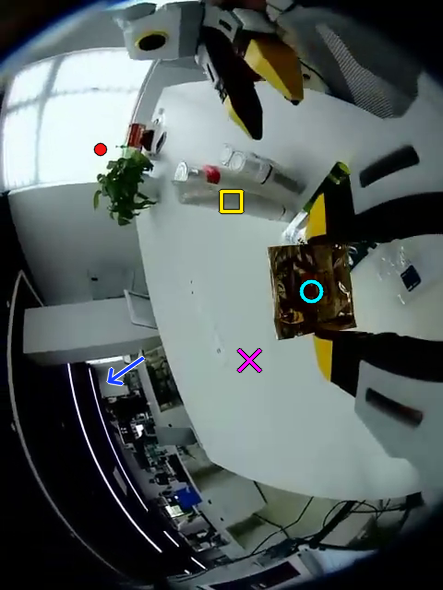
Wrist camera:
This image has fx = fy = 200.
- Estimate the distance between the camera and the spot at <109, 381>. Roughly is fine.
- It's 405 centimetres away.
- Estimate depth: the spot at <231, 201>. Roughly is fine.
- 20 centimetres.
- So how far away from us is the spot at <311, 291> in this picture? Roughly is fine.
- That's 12 centimetres.
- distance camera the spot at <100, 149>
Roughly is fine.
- It's roughly 146 centimetres from the lens.
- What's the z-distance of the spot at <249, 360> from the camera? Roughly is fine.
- The spot at <249, 360> sits about 40 centimetres away.
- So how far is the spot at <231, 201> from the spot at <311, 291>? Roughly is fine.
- Around 14 centimetres, point to point.
